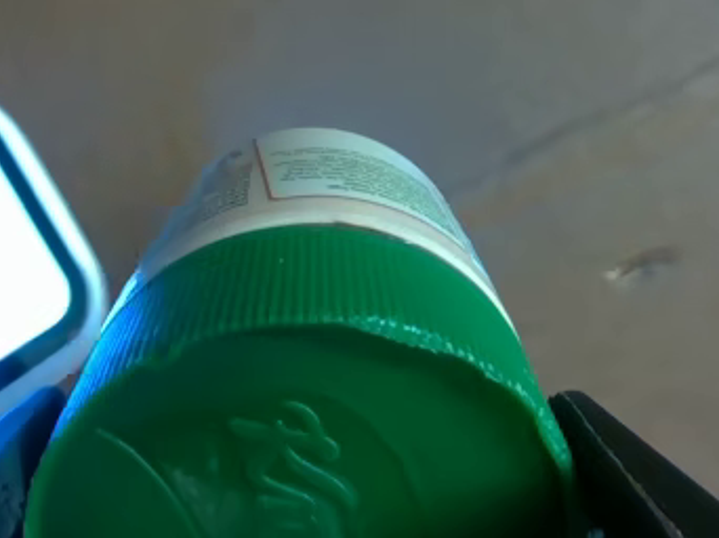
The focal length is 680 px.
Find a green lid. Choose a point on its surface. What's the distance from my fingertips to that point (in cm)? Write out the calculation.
Where the fingertips would meet: pixel (329, 428), depth ≈ 9.5 cm
Green lid: pixel (305, 419), depth ≈ 6.9 cm
Ahead = object depth - fingertip depth = 6.9 - 9.5 = -2.6 cm
Right of the fingertips ≈ -0.2 cm
Down from the fingertips ≈ -1.0 cm
Distance = √(ahead² + right² + down²) = √((-2.6)² + (-0.2)² + (-1.0)²) = 2.8 cm
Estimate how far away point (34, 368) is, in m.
0.168
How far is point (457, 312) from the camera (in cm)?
7.7
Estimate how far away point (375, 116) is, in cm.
21.7
